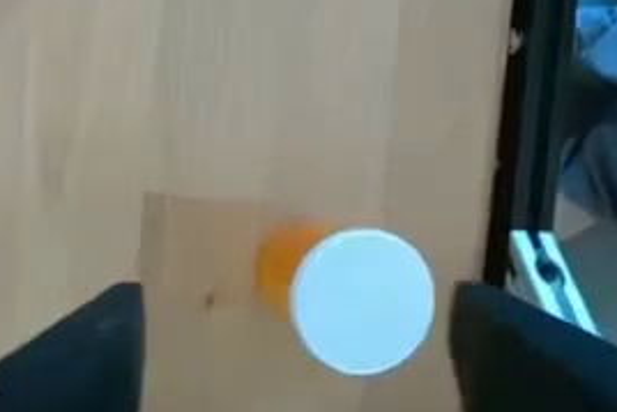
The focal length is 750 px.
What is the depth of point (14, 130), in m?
0.268
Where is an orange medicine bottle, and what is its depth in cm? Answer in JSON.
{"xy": [360, 300], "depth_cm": 23.5}
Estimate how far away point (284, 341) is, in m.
0.296
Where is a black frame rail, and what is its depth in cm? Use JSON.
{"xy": [549, 44], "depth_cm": 31.4}
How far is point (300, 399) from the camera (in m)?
0.298
